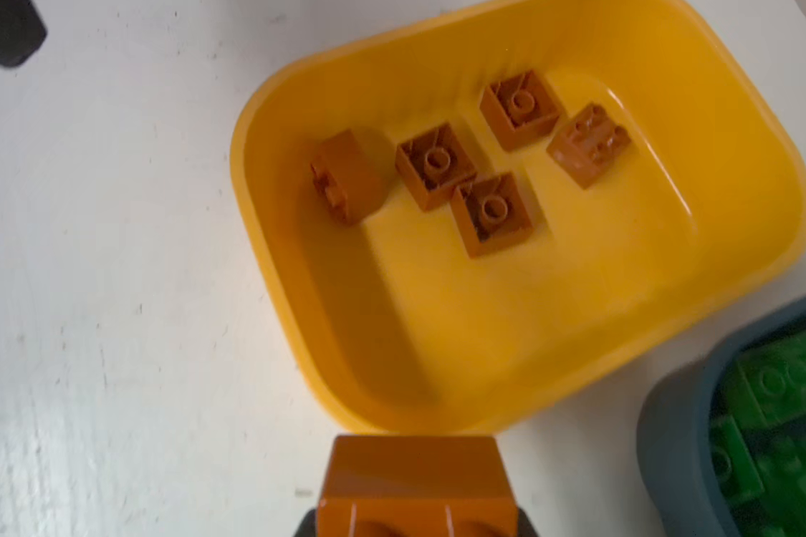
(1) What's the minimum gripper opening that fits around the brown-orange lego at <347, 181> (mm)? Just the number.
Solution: 28
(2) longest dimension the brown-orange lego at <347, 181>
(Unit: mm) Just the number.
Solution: 40
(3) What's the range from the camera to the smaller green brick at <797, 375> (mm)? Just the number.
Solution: 241
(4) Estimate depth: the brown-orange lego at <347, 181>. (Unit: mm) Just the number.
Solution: 227
